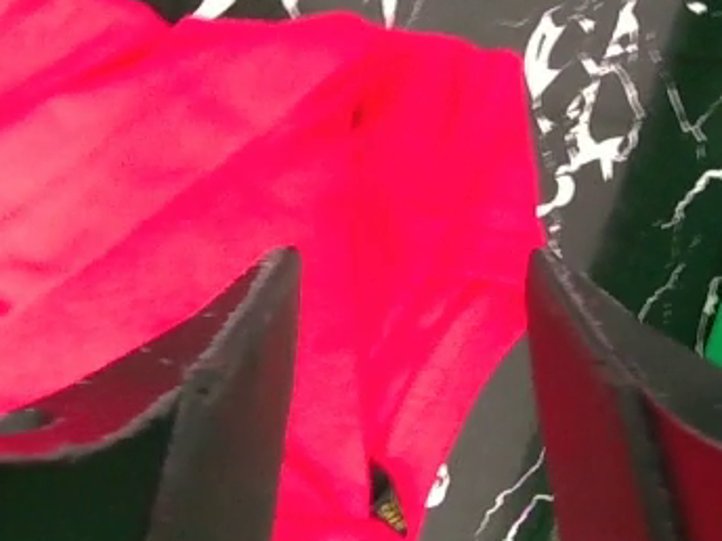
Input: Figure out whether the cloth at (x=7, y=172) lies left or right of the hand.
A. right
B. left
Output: B
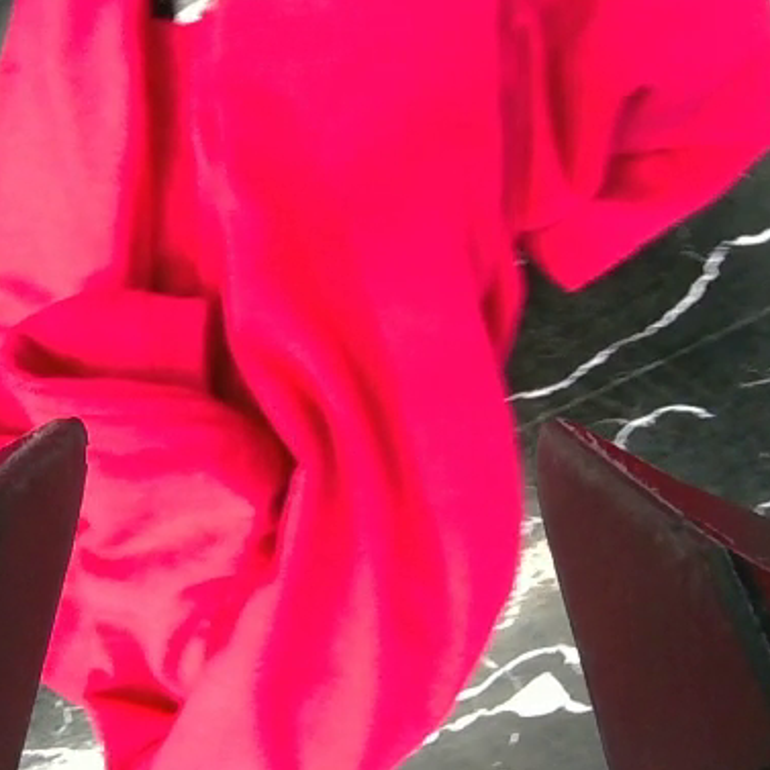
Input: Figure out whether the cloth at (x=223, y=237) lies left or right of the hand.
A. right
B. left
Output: B
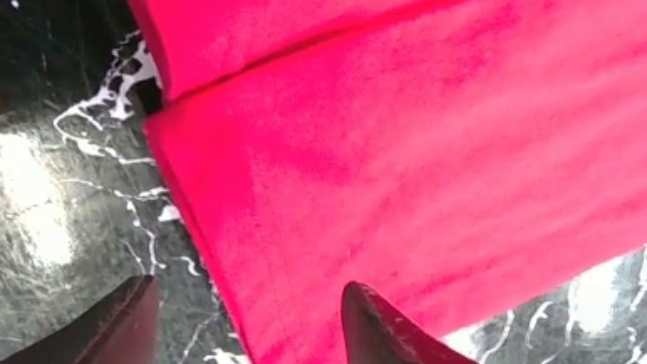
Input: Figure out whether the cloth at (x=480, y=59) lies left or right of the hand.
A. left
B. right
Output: B
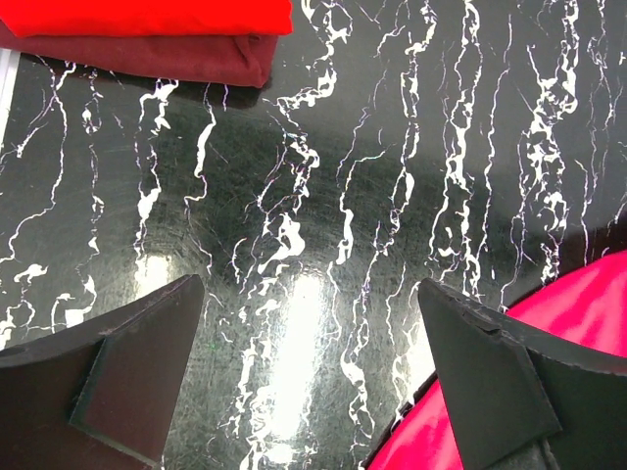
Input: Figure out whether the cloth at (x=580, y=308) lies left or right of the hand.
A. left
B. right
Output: B
